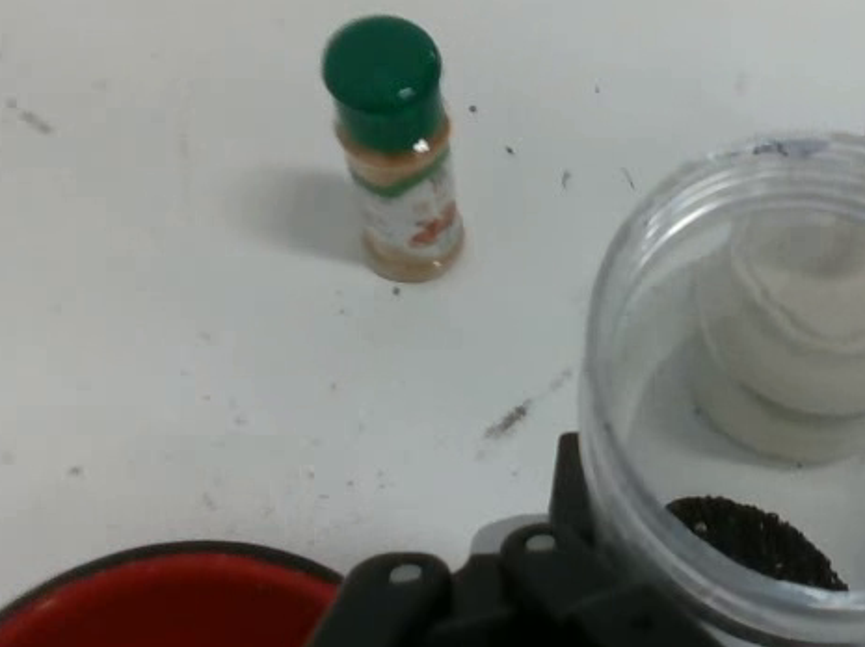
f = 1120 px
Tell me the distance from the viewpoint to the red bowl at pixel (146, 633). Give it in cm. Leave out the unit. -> 32.3
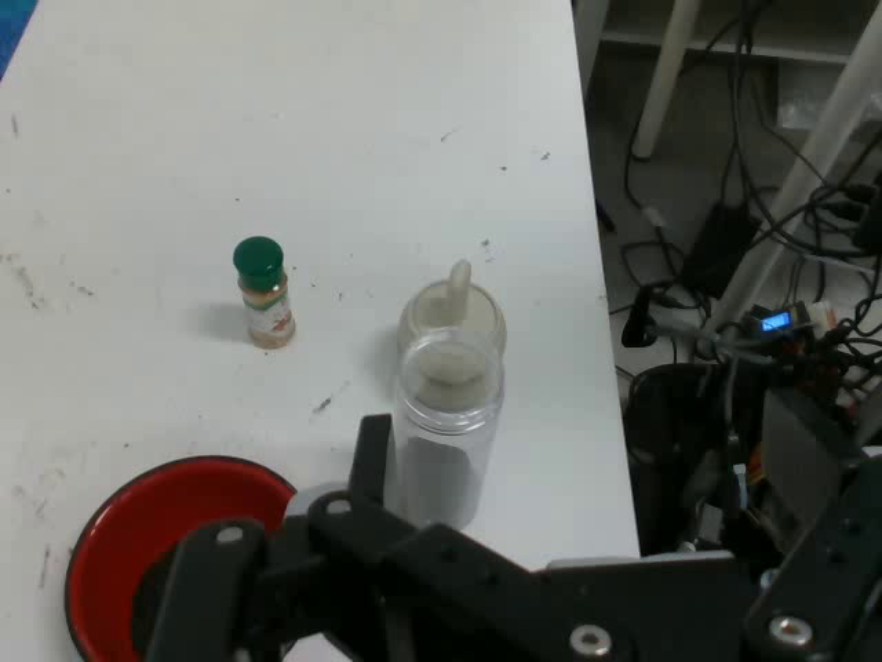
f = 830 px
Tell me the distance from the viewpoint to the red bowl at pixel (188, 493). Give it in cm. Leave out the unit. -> 56.7
